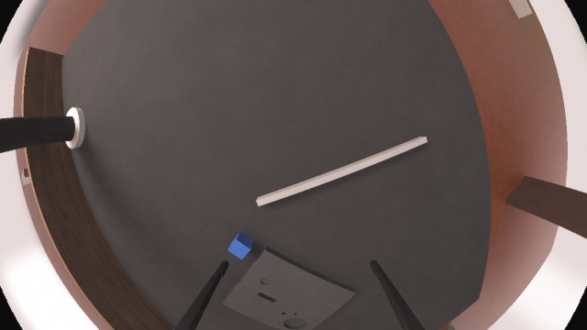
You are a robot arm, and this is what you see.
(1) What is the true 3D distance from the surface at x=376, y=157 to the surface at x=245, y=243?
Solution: Around 21.3 cm.
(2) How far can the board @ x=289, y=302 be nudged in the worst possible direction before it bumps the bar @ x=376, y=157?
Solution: Around 7.0 cm.
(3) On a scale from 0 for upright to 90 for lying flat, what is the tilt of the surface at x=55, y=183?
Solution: Around 0 degrees.
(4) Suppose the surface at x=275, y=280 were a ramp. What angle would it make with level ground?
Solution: Around 0 degrees.
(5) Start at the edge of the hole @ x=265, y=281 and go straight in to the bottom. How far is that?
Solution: Around 0.3 cm.
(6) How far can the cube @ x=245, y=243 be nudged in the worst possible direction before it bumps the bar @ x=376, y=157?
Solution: Around 5.7 cm.
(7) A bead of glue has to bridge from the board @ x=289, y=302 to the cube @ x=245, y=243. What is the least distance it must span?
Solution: Around 2.0 cm.
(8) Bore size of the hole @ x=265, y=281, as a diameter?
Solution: Around 1.5 cm.
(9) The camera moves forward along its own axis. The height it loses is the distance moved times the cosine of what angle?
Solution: Around 9 degrees.
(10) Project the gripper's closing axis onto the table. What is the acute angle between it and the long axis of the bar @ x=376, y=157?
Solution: Around 19 degrees.
